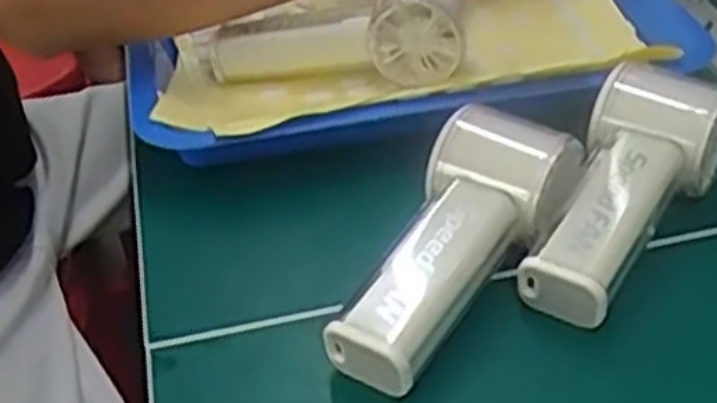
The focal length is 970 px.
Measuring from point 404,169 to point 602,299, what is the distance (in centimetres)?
14.2

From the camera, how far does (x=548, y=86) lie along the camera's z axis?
513 mm

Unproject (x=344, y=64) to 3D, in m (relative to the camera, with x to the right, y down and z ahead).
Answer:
(-0.008, -0.079, 0.555)

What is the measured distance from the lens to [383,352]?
386 millimetres

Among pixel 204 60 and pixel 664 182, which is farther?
pixel 204 60

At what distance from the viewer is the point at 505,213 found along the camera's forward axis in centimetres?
43.3

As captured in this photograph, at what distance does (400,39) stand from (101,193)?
0.50 metres

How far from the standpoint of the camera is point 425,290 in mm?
408

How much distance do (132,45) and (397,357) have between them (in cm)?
29.0

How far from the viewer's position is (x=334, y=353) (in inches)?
15.97

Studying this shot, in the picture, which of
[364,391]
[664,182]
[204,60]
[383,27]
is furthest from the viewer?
[204,60]

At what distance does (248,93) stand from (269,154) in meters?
0.07

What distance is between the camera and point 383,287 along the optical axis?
405mm

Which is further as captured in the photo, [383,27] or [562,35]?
[562,35]

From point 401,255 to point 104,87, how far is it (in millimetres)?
675

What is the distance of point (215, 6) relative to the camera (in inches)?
22.58

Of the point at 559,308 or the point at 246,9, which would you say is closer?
the point at 559,308

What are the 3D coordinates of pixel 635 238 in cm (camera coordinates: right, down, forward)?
(12.3, 1.7, 43.0)

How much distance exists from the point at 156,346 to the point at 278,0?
241 mm

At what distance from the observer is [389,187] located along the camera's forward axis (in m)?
0.51

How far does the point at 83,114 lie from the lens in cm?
96.1

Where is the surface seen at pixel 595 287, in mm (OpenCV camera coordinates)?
(99, 36, 405)

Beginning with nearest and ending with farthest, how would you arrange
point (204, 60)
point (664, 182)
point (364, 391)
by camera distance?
point (364, 391) < point (664, 182) < point (204, 60)
